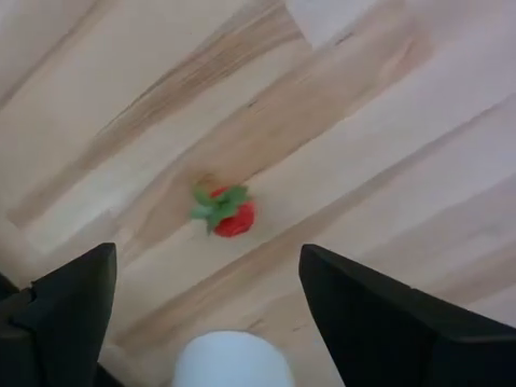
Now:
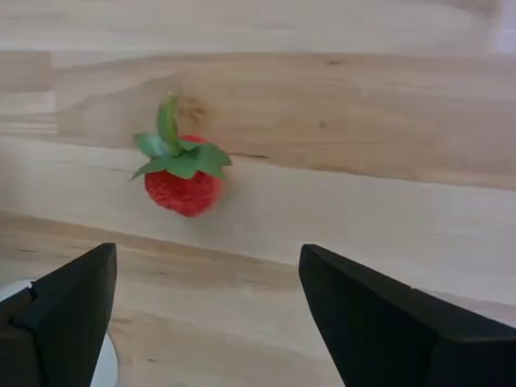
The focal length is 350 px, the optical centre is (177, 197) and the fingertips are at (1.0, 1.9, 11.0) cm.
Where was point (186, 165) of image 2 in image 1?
[228, 208]
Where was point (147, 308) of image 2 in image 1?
[267, 300]
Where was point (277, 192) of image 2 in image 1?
[282, 181]
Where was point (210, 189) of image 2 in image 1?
[249, 209]
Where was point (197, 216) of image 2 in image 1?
[253, 226]
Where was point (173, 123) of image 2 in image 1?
[203, 191]
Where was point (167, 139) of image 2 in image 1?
[208, 204]
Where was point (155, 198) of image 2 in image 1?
[227, 236]
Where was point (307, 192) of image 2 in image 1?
[297, 168]
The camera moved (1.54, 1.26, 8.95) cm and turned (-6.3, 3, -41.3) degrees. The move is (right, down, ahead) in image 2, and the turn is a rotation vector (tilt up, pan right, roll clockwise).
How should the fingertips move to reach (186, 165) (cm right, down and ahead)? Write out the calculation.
Match in image 1: (228, 208)
Lens distortion: small
Without the rotation = (228, 208) rotated by (6.3, -3, 41.3) degrees = (204, 197)
Parallax in y = 197 − 165 = 32 px
Pixels from centre = 197 − 197 = 0 px
Depth = (focal length × move down − pixels from centre × move ahead) / parallax = (350 × 1.26 − 0 × 8.95) / 32 = (441 − 0) / 32 = 441 / 32 = 13.8 cm
Right of the camera = (x − centre x) × depth / focal length = (186 − 177) × 13.8 / 350 = 0.4 cm
Down from the camera = (y − centre y) × depth / focal length = (165 − 197) × 13.8 / 350 = -1.3 cm
From the fingertips = (right, down, depth) − fingertips = (0.4, -1.3, 13.8) − (1.0, 1.9, 11.0) = (-0.6, -3.2, 2.8) cm
Between the fingers? no
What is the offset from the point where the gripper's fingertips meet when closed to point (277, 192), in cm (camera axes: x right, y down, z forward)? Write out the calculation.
Match in image 1: (282, 181)
Lens distortion: small
Without the rotation = (282, 181) rotated by (6.3, -3, 41.3) degrees = (262, 212)
Parallax in y = 212 − 192 = 20 px
Pixels from centre = 212 − 197 = 15 px
Depth = (focal length × move down − pixels from centre × move ahead) / parallax = (350 × 1.26 − 15 × 8.95) / 20 = (441 − 134.25) / 20 = 306.75 / 20 = 15.3 cm
Right of the camera = (x − centre x) × depth / focal length = (277 − 177) × 15.3 / 350 = 4.4 cm
Down from the camera = (y − centre y) × depth / focal length = (192 − 197) × 15.3 / 350 = -0.2 cm
From the fingertips = (right, down, depth) − fingertips = (4.4, -0.2, 15.3) − (1.0, 1.9, 11.0) = (3.4, -2.1, 4.3) cm
Between the fingers? no
